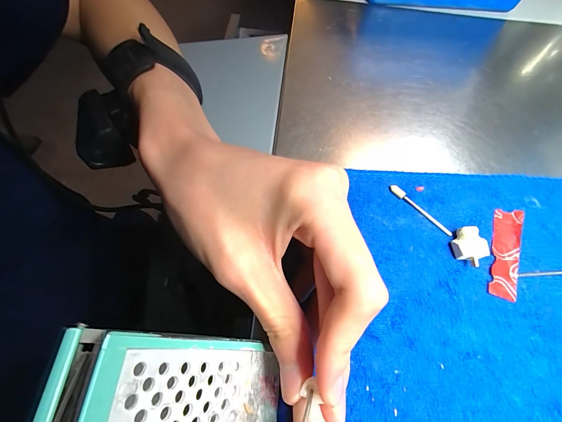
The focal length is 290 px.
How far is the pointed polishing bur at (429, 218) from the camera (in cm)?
19.1
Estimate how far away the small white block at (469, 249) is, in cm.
17.5
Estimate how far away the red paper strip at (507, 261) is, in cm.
17.9
